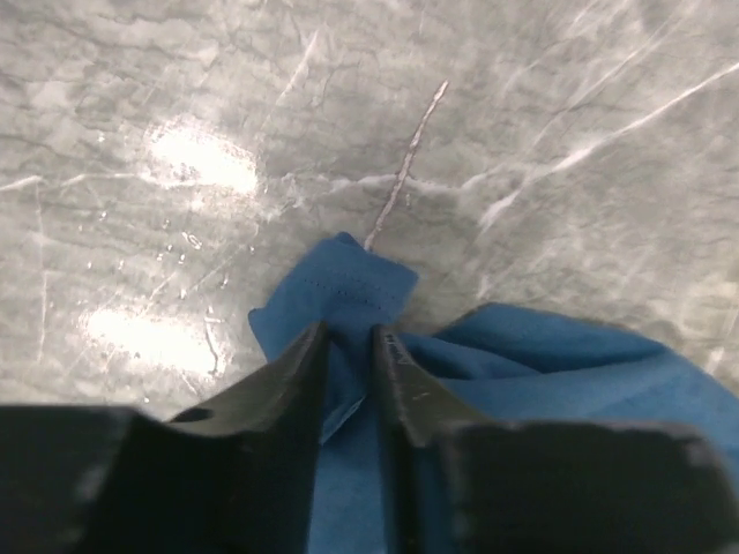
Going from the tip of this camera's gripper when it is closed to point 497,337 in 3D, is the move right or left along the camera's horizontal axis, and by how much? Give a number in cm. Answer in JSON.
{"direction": "right", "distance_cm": 6.1}

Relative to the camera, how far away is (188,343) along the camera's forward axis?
17.9 cm

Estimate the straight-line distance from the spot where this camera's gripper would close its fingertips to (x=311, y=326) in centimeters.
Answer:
1.4

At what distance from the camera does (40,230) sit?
0.163m

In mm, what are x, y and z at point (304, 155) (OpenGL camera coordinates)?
(-24, 47, -171)

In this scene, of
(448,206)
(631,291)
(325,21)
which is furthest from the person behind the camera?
(631,291)

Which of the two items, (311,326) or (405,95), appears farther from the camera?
(405,95)

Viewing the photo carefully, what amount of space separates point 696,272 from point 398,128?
0.156 metres

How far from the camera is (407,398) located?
0.086m

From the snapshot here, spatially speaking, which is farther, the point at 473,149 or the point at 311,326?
the point at 473,149

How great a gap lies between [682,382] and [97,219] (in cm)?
23.7

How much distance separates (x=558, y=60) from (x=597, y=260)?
85 mm

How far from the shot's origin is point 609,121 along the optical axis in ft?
0.614

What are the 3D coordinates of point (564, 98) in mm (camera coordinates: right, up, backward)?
(80, 74, -182)

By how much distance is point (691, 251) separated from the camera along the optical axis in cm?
20.6

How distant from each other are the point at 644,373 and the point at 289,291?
0.143 meters

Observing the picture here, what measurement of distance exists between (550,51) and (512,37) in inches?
0.67

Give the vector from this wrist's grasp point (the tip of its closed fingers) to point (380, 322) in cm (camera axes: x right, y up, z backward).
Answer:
(1.0, 0.3, -1.2)

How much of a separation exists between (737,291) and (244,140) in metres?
0.235

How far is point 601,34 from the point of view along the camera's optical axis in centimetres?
17.9

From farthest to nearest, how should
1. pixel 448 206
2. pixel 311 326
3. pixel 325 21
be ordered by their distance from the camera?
1. pixel 448 206
2. pixel 325 21
3. pixel 311 326

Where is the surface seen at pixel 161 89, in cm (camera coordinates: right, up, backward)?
(-7.4, 6.8, -16.0)

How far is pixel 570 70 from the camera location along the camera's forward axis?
180mm

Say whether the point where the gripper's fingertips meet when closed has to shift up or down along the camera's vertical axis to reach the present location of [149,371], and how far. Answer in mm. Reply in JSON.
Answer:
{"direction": "down", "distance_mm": 19}

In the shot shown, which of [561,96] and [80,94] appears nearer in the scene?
[80,94]

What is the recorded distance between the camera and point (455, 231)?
186 mm

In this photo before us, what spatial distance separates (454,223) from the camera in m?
0.186
